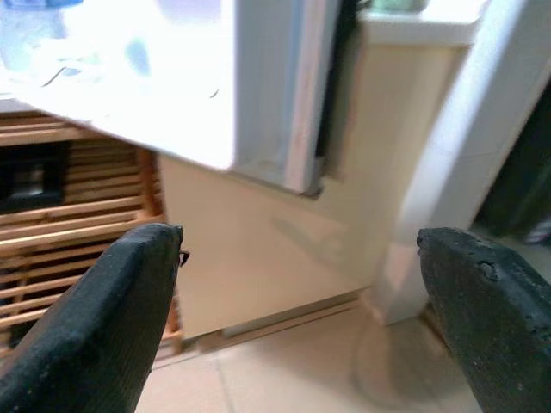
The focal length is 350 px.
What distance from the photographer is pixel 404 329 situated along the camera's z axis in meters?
0.915

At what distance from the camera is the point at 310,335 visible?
89.7cm

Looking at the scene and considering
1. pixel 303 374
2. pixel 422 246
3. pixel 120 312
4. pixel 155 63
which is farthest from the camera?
pixel 303 374

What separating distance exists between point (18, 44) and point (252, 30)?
0.308 meters

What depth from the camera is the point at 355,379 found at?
0.829 metres

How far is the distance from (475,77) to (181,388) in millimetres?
875

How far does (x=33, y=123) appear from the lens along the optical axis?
499 millimetres

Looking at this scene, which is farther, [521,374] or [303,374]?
[303,374]

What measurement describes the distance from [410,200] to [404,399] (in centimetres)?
47.0

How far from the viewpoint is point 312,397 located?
79.8 cm

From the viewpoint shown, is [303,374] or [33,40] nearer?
[33,40]

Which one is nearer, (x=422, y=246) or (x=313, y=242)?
(x=422, y=246)

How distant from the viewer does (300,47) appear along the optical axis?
0.828 ft

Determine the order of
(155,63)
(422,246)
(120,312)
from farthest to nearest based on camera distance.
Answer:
(155,63)
(422,246)
(120,312)

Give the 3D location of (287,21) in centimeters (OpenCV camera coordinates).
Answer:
(0.9, -12.4, 23.8)

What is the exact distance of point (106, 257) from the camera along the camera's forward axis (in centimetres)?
7.3

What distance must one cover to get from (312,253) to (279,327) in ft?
0.820

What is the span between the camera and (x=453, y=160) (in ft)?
2.164

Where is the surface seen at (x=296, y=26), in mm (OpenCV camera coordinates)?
(15, -123, 243)

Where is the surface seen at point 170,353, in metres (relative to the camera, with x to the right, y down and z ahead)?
(-0.260, 0.374, 0.857)

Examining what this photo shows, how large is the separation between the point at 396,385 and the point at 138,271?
919 mm

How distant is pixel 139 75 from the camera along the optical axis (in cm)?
35.1
